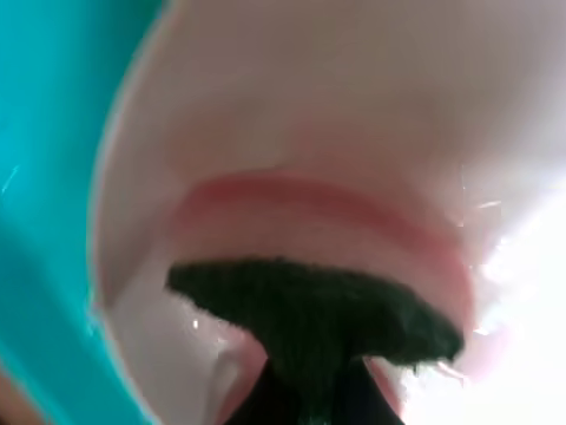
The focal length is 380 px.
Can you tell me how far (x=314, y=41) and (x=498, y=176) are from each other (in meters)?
0.042

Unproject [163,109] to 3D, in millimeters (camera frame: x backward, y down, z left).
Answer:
(-74, -19, 22)

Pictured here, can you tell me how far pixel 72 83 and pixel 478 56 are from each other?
0.246 ft

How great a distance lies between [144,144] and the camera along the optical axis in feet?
0.259

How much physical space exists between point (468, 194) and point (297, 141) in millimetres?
35

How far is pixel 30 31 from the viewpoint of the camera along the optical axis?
7.5 cm

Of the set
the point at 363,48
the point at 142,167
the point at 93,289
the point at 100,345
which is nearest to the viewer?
the point at 363,48

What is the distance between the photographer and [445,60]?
5.9cm

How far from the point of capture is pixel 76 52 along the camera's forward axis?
7.5cm

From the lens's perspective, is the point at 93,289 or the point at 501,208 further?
the point at 93,289

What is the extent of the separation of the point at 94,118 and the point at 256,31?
41 millimetres

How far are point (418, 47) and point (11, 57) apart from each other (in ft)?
0.252

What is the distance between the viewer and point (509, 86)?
60 mm

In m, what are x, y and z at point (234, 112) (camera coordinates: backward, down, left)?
(-0.072, -0.018, 0.009)

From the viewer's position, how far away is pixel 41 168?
0.091 m

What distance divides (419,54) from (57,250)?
0.099 metres

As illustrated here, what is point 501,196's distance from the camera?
0.233 ft

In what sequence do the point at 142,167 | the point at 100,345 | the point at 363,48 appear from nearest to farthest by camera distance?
the point at 363,48
the point at 142,167
the point at 100,345

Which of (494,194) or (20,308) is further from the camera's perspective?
(20,308)

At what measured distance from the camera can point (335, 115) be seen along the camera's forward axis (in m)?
0.068

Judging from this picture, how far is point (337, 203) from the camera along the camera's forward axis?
0.074 meters

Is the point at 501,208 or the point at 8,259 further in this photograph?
the point at 8,259

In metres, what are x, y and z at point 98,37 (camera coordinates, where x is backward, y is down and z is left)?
(-0.073, -0.032, 0.034)
